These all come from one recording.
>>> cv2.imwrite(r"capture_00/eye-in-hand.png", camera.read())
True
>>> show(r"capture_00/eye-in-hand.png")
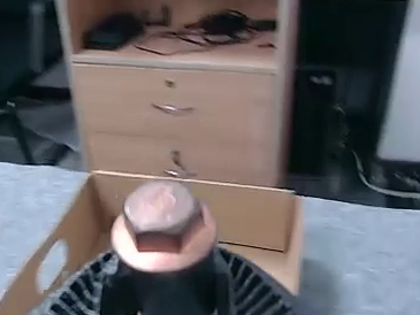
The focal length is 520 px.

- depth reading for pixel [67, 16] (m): 1.2
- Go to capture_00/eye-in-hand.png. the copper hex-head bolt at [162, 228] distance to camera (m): 0.1
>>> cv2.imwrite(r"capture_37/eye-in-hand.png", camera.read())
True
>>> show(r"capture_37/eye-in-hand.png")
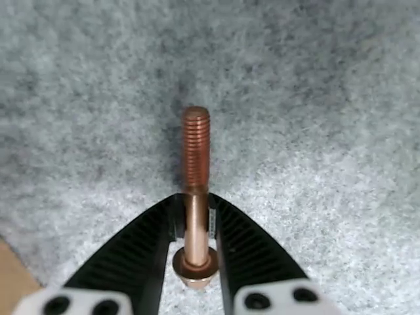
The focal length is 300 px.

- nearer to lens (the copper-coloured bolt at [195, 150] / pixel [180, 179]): copper-coloured bolt at [195, 150]
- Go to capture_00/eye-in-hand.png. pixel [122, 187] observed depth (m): 0.5
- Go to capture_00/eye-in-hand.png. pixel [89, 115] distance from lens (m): 1.3
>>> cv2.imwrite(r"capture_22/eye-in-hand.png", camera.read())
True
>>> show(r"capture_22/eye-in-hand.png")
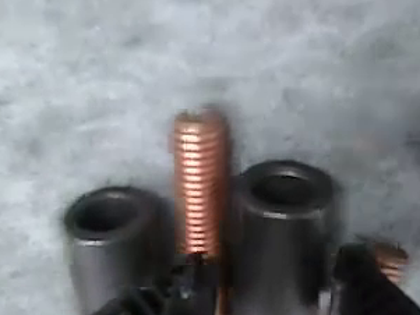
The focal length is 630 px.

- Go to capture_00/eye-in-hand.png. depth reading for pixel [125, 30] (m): 1.3
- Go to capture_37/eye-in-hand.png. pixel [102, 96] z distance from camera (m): 0.1
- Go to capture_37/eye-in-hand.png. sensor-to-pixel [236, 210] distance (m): 0.1
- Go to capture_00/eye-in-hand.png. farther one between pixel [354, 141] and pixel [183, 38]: pixel [354, 141]
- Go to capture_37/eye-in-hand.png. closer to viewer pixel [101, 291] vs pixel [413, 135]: pixel [101, 291]
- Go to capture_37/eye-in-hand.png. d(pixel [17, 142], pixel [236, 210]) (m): 0.1
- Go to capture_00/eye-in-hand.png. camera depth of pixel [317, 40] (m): 1.5
